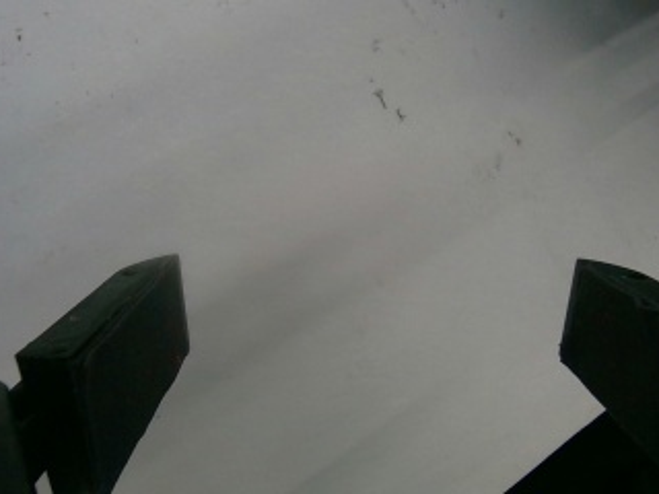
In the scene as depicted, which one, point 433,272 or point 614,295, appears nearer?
point 614,295

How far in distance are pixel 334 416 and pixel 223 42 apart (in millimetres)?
142

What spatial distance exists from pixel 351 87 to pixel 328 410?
4.79 inches

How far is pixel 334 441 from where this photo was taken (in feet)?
0.541

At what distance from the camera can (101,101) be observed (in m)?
0.148

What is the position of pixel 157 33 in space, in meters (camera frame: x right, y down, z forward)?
(-0.060, -0.074, 0.153)

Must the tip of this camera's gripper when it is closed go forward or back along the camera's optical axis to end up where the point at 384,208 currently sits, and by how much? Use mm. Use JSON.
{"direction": "forward", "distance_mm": 59}

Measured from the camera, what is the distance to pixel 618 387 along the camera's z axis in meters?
0.076

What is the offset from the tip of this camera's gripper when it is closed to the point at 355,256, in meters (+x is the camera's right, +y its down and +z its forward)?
(0.000, -0.003, 0.056)

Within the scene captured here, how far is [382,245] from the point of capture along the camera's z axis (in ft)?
0.561

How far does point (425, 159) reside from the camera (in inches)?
6.94

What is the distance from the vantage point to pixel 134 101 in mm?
151

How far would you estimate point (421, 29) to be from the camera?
17.7 centimetres

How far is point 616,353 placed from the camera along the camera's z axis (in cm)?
7.6

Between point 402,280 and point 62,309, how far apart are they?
11.9 centimetres

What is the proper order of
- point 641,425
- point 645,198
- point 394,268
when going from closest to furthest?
point 641,425, point 394,268, point 645,198

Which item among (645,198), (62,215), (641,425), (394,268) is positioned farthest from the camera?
(645,198)

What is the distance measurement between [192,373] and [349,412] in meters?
0.059

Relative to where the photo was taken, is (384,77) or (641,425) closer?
(641,425)

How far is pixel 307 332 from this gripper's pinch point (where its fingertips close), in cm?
5.9

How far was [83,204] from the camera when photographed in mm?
146

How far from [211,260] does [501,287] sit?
11.6cm

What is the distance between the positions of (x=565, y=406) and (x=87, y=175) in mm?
207

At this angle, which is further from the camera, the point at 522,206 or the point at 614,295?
the point at 522,206

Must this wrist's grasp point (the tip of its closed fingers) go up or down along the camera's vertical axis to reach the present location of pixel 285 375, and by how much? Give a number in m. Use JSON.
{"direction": "down", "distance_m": 0.040}

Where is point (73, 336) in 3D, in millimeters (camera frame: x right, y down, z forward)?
(-37, 13, 64)

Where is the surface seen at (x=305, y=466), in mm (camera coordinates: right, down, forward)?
(-9, 80, 162)
